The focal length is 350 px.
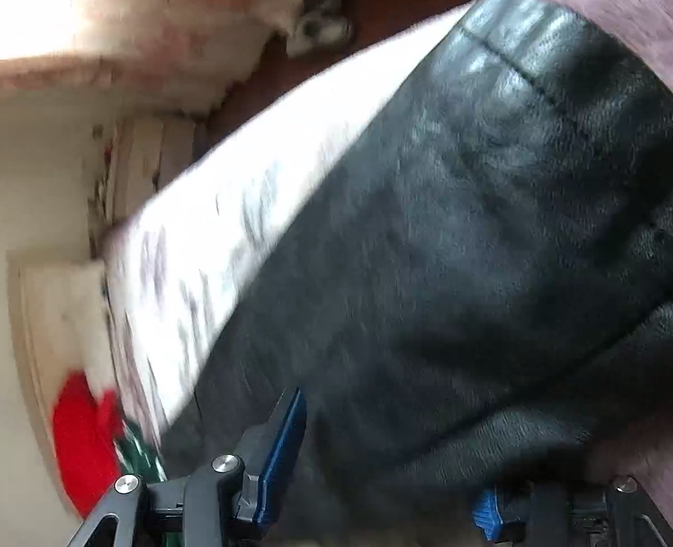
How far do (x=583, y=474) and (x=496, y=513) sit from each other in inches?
1.13

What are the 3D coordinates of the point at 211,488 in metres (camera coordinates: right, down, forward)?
(-0.031, 0.049, 0.066)

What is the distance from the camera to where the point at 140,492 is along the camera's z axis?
63 mm

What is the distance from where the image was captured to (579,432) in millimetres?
56

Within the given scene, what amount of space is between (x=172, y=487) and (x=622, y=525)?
10.9 cm

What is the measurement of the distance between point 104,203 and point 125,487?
4.567ft

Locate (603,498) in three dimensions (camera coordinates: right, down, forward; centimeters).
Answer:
(6.1, 5.2, 4.9)

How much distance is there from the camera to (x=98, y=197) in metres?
1.091

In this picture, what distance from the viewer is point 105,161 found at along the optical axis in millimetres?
1098

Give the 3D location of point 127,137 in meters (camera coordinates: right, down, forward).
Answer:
(-0.863, -0.567, 1.147)

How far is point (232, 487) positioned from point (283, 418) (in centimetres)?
3.2

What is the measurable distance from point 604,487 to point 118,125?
5.207ft

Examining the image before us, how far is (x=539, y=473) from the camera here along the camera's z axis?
0.205ft

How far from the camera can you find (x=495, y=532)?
5.4cm

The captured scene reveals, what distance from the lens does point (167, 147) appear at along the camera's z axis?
4.163ft

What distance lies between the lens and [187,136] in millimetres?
1325

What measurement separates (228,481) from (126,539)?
1.22 inches

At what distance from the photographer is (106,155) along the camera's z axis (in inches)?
43.19
